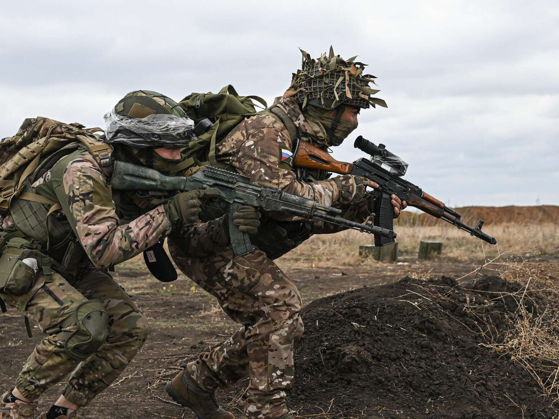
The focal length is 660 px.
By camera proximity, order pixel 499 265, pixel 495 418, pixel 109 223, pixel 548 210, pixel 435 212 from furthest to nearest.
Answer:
pixel 548 210 → pixel 499 265 → pixel 435 212 → pixel 495 418 → pixel 109 223

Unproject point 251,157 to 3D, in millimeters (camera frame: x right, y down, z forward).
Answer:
(-177, -333, 4249)

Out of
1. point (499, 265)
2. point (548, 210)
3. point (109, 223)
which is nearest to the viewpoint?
point (109, 223)

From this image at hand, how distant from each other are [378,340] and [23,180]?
2787mm

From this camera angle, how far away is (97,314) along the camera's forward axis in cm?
375

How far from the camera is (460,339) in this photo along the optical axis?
16.9 ft

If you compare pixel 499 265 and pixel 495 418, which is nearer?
pixel 495 418

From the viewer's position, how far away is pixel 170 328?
299 inches

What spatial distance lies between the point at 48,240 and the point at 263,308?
4.31 feet

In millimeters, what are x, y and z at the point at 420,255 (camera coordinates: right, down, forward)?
(2806, 921, 12953)

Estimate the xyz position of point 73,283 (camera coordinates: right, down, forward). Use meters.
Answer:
(-1.28, 0.46, 4.18)

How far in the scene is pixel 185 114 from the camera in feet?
13.4

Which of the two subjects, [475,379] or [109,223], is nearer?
[109,223]

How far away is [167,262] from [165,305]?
4.97 m

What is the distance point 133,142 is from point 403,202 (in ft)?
7.32

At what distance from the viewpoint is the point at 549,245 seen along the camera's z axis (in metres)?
13.9

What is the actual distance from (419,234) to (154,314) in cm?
982

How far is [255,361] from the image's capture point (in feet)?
13.3

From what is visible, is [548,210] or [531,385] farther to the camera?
[548,210]

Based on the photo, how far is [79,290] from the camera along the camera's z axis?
4162 mm

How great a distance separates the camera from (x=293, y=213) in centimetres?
418

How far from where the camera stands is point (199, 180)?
407cm

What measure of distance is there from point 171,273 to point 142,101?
115 cm
